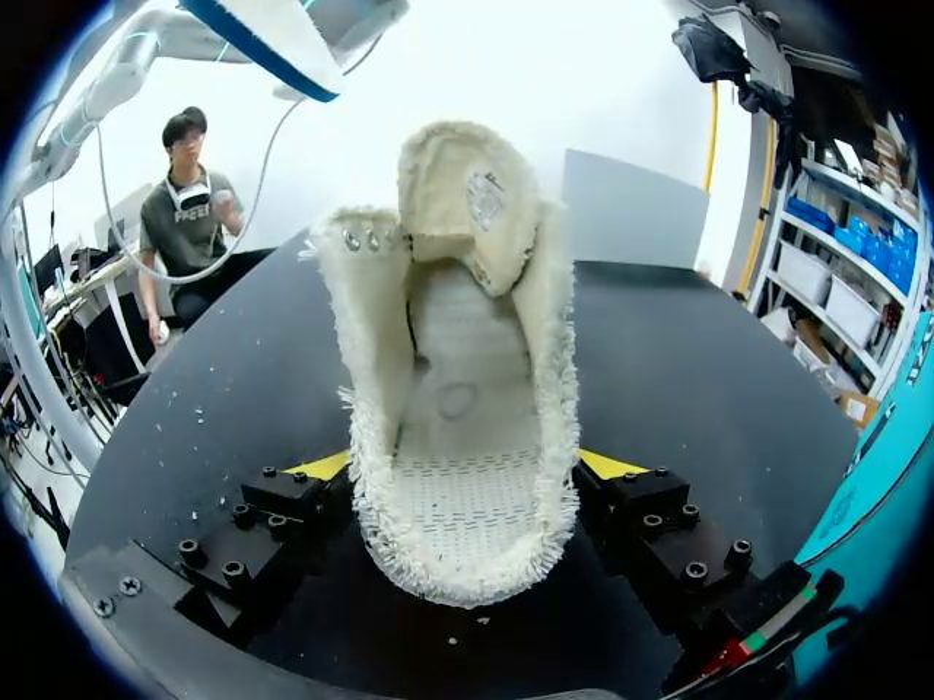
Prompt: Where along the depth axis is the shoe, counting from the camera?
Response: 10.9 cm.

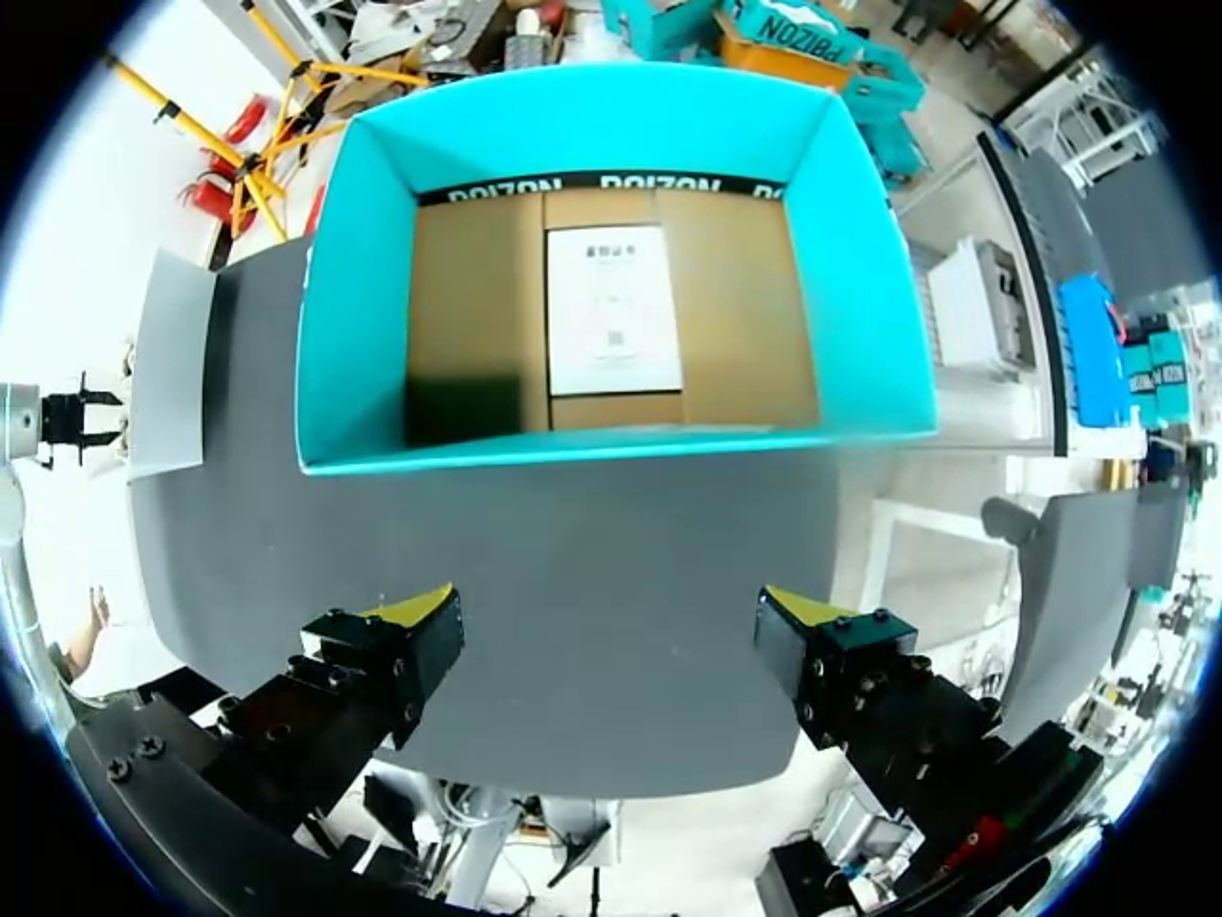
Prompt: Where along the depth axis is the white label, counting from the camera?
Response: 34.5 cm.

